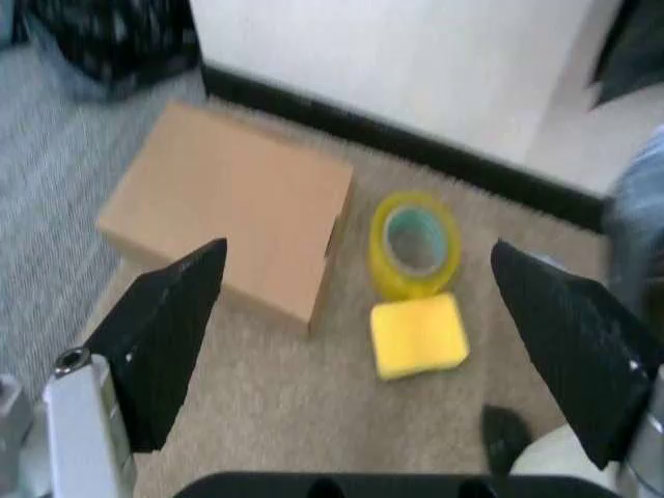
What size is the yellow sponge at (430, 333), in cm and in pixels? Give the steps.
Actual size ≈ 11.5 cm
Opposite edges: (374, 343), (463, 328)
Size in pixels = √((463 - 374)² + (343 - 328)²) = 90 px
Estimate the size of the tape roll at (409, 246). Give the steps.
Actual size ≈ 12.1 cm
Opposite edges: (369, 246), (460, 246)
Size in pixels = 460 - 369 = 91 px
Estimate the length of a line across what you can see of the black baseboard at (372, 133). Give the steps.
Actual size ≈ 64.9 cm
Opposite edges: (202, 73), (601, 216)
Size in pixels = √((601 - 202)² + (216 - 73)²) = 424 px
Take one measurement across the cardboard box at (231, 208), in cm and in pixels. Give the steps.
Actual size ≈ 29.0 cm
Opposite edges: (130, 167), (334, 251)
Size in pixels = √((334 - 130)² + (251 - 167)²) = 221 px
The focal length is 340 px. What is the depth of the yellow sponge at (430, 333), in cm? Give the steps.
Depth = focal length · actual size / size in pixels = 340 · 11.5 / 90 = 43.4 cm
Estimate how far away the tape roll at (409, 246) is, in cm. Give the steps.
Depth = focal length · actual size / size in pixels = 340 · 12.1 / 91 = 45.2 cm
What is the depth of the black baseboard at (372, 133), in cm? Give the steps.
Depth = focal length · actual size / size in pixels = 340 · 64.9 / 424 = 52.0 cm
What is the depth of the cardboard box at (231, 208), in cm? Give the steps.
Depth = focal length · actual size / size in pixels = 340 · 29.0 / 221 = 44.6 cm
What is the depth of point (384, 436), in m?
0.40
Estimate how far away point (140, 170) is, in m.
0.45
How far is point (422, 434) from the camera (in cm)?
39.9
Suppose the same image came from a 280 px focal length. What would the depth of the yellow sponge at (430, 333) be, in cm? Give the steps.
Depth = focal length · actual size / size in pixels = 280 · 11.5 / 90 = 35.8 cm
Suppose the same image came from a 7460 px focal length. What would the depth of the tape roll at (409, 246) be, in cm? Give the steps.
Depth = focal length · actual size / size in pixels = 7460 · 12.1 / 91 = 991.9 cm
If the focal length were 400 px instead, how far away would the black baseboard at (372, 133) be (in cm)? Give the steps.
Depth = focal length · actual size / size in pixels = 400 · 64.9 / 424 = 61.2 cm
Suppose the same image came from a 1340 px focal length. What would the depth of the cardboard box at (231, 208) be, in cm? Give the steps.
Depth = focal length · actual size / size in pixels = 1340 · 29.0 / 221 = 175.8 cm
